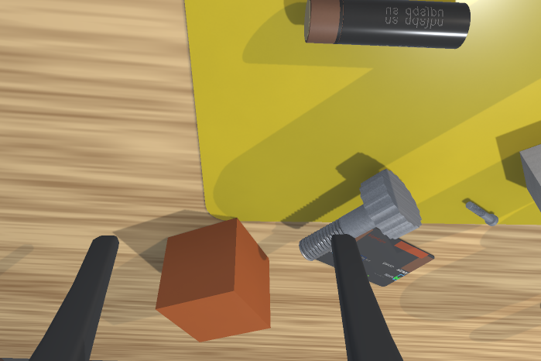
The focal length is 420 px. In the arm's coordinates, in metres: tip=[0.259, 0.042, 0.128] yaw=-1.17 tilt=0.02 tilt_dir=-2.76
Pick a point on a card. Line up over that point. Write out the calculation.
Card: at (385, 257)
Spot straight below the gripper: (236, 50)
Gap right in the picture ~ 0.106 m
Gap up in the picture ~ -0.172 m
Picture right, in the arm's axes = (cos(yaw), sin(yaw)) = (cos(-1.17), sin(-1.17)) = (0.390, -0.921)
Picture up, in the arm's axes = (-sin(yaw), cos(yaw)) = (0.921, 0.390)
Move = gap right * picture right + gap up * picture up = 0.106 * (0.390, -0.921) + (-0.172) * (0.921, 0.390) = (-0.117, -0.165) m
New position = tip + move = (0.259, 0.042) + (-0.117, -0.165) = (0.142, -0.123) m
Length of the move = sqrt((-0.117)**2 + (-0.165)**2) = 0.202 m
Lined up before moving (within 0.02 m)? 0.202 >= 0.02, so no
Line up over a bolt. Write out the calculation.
Bolt: at (381, 207)
Spot straight below the gripper: (236, 50)
Gap right in the picture ~ 0.077 m
Gap up in the picture ~ -0.077 m
Picture right, in the arm's axes = (cos(yaw), sin(yaw)) = (cos(-1.17), sin(-1.17)) = (0.390, -0.921)
Picture up, in the arm's axes = (-sin(yaw), cos(yaw)) = (0.921, 0.390)
Move = gap right * picture right + gap up * picture up = 0.077 * (0.390, -0.921) + (-0.077) * (0.921, 0.390) = (-0.041, -0.101) m
New position = tip + move = (0.259, 0.042) + (-0.041, -0.101) = (0.218, -0.059) m
Length of the move = sqrt((-0.041)**2 + (-0.101)**2) = 0.109 m
Lined up before moving (within 0.02 m)? 0.109 >= 0.02, so no
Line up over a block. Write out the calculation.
Block: at (215, 282)
Spot straight below the gripper: (236, 50)
Gap right in the picture ~ -0.017 m
Gap up in the picture ~ -0.129 m
Picture right, in the arm's axes = (cos(yaw), sin(yaw)) = (cos(-1.17), sin(-1.17)) = (0.390, -0.921)
Picture up, in the arm's axes = (-sin(yaw), cos(yaw)) = (0.921, 0.390)
Move = gap right * picture right + gap up * picture up = -0.017 * (0.390, -0.921) + (-0.129) * (0.921, 0.390) = (-0.125, -0.035) m
New position = tip + move = (0.259, 0.042) + (-0.125, -0.035) = (0.134, 0.007) m
Length of the move = sqrt((-0.125)**2 + (-0.035)**2) = 0.130 m
Lined up before moving (within 0.02 m)? 0.130 >= 0.02, so no
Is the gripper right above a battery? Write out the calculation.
Battery: at (387, 22)
Spot straight below the gripper: (236, 50)
Gap right in the picture ~ 0.061 m
Gap up in the picture ~ 0.021 m
Picture right, in the arm's axes = (cos(yaw), sin(yaw)) = (cos(-1.17), sin(-1.17)) = (0.390, -0.921)
Picture up, in the arm's axes = (-sin(yaw), cos(yaw)) = (0.921, 0.390)
Move = gap right * picture right + gap up * picture up = 0.061 * (0.390, -0.921) + 0.021 * (0.921, 0.390) = (0.043, -0.048) m
New position = tip + move = (0.259, 0.042) + (0.043, -0.048) = (0.302, -0.006) m
Length of the move = sqrt(0.043**2 + (-0.048)**2) = 0.064 m
Lined up (within 0.02 m)? 0.064 >= 0.02, so no
